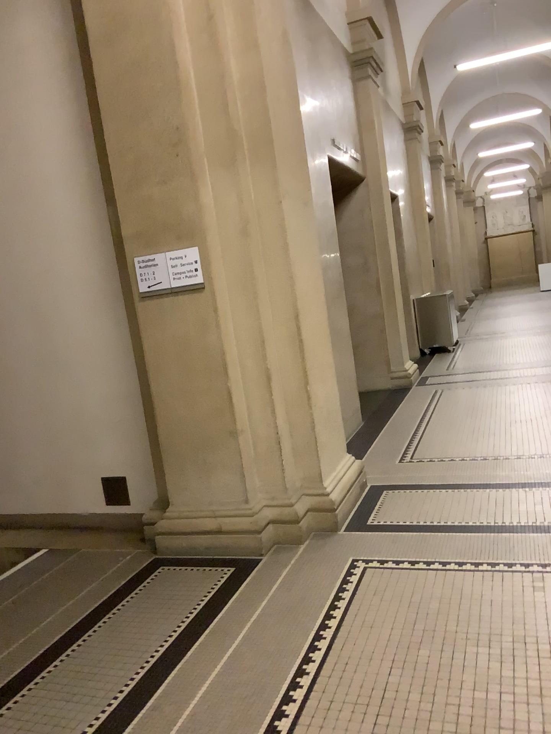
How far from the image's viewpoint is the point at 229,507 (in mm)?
3668

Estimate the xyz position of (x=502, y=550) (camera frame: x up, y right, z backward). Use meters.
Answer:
(-0.96, 1.16, -3.15)

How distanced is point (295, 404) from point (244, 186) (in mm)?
1349

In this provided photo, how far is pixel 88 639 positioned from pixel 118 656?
26cm

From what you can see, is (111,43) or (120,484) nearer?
(111,43)

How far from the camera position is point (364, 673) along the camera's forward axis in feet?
7.64

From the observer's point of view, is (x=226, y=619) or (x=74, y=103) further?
(x=74, y=103)

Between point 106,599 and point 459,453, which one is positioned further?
point 459,453

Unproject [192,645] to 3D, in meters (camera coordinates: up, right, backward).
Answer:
(-1.23, -0.37, -2.69)

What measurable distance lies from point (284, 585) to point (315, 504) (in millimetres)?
708

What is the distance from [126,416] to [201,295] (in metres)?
1.16

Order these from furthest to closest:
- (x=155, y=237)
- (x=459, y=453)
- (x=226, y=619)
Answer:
(x=459, y=453) > (x=155, y=237) > (x=226, y=619)

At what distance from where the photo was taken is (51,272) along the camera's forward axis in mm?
4191

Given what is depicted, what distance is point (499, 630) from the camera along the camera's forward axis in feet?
8.11

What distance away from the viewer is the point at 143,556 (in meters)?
3.79

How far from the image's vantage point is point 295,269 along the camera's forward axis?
3.70m

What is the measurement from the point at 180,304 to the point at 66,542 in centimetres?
194

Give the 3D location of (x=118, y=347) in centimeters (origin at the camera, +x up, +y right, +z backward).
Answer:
(12, -107, -410)

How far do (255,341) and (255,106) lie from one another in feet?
4.56

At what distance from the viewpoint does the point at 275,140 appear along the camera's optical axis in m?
3.74

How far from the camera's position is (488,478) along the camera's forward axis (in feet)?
13.7

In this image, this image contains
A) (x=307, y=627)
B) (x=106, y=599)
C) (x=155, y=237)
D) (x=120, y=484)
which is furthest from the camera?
(x=120, y=484)

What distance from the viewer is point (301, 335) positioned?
380 centimetres
